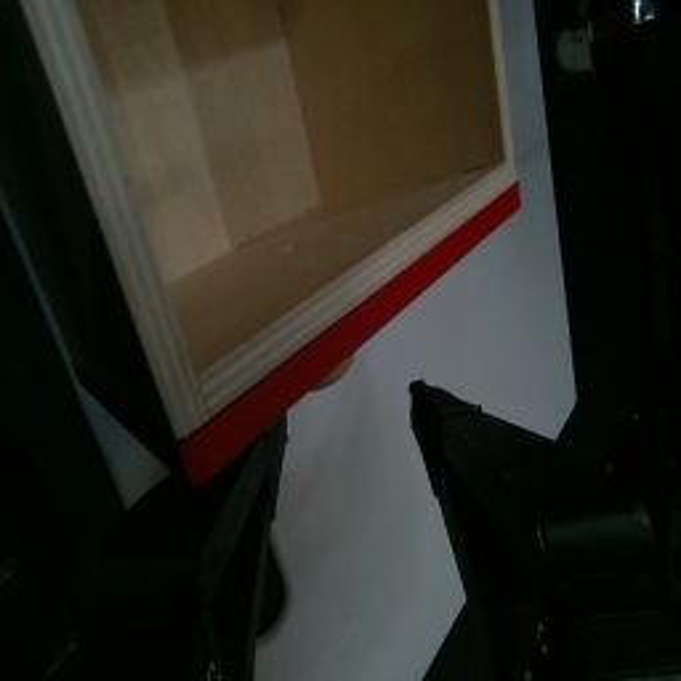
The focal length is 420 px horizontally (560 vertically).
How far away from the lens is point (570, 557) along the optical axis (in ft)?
0.232

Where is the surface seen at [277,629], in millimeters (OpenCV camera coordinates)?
(-30, 100, 195)

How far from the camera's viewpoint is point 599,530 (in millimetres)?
71

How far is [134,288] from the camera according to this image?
62 mm

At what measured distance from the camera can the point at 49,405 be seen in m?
0.131

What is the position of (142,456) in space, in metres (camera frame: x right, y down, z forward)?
(-0.072, 0.030, 0.150)

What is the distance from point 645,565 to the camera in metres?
0.071

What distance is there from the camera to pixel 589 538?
0.071 metres

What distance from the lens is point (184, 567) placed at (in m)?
0.070

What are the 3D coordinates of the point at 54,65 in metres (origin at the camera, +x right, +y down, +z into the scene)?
(-0.037, -0.027, 0.054)

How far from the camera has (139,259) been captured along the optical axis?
0.063 metres

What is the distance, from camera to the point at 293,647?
0.658 ft
